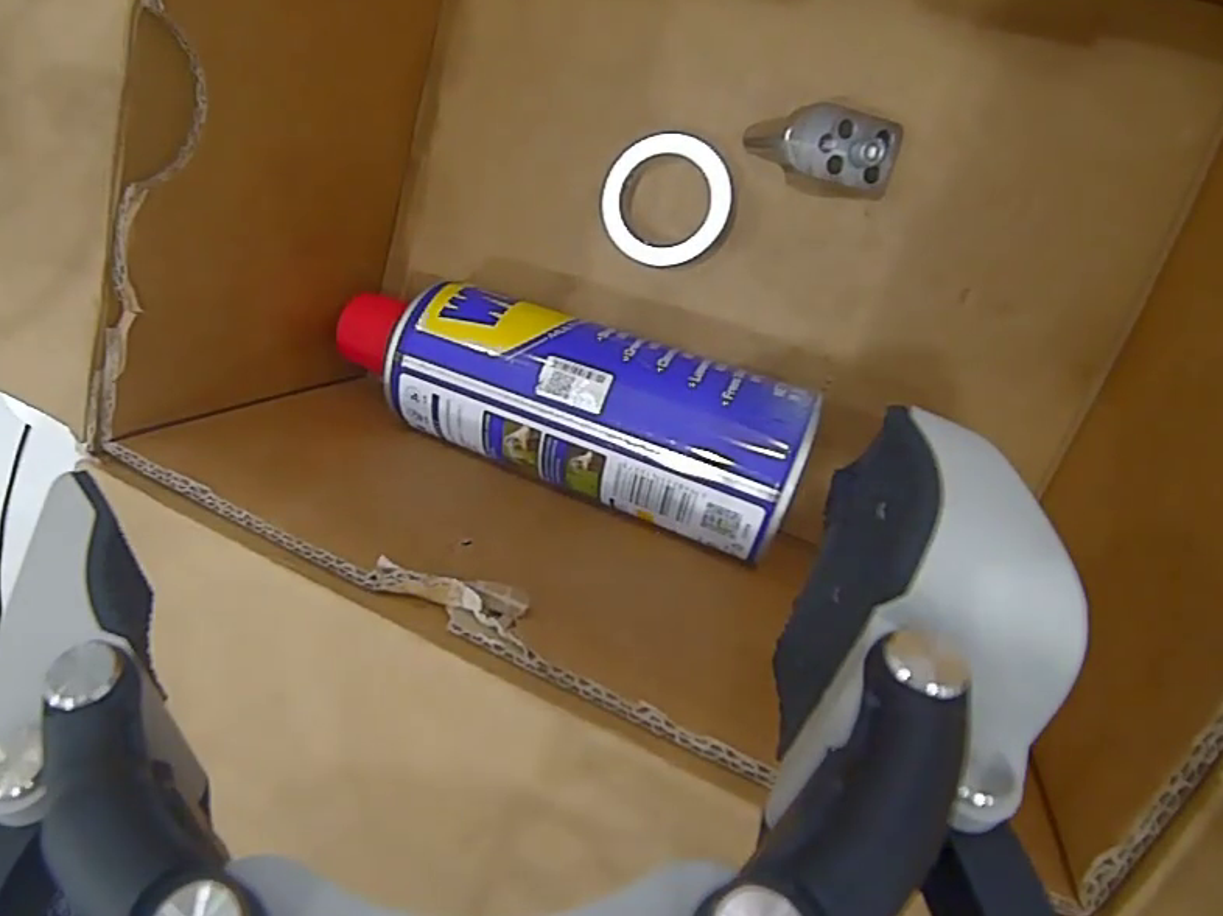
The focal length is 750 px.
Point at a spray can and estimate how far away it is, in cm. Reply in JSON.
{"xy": [691, 444], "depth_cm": 25.1}
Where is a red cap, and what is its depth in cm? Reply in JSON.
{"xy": [366, 324], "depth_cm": 31.5}
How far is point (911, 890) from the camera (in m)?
0.063
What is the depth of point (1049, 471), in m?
0.257
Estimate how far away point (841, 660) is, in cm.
8.3
